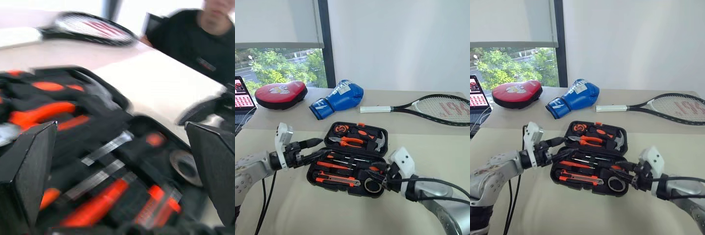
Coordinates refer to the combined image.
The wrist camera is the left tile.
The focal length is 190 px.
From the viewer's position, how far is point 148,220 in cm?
17.9

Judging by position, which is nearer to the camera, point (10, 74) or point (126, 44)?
point (10, 74)

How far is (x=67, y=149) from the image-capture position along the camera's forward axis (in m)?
0.200

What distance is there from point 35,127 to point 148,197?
15.3 centimetres

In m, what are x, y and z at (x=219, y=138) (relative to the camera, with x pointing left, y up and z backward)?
(-0.040, -0.008, -0.078)

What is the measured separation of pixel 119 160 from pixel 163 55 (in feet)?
2.107

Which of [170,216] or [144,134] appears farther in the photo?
[144,134]

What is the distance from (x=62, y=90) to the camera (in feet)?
0.896

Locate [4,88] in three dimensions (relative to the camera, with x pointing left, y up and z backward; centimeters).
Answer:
(14.6, 3.8, -24.0)

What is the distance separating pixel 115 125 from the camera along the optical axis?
10.26 inches

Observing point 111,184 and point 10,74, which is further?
point 10,74

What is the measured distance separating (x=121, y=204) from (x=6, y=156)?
141mm

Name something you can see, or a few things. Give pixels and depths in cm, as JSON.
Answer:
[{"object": "person", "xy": [209, 34], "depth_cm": 85.4}]

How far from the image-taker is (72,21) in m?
0.585

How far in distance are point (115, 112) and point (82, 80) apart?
106 mm

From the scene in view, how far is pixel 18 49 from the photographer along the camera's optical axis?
388mm

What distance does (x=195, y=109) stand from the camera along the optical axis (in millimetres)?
269

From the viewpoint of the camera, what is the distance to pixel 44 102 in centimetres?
23.9
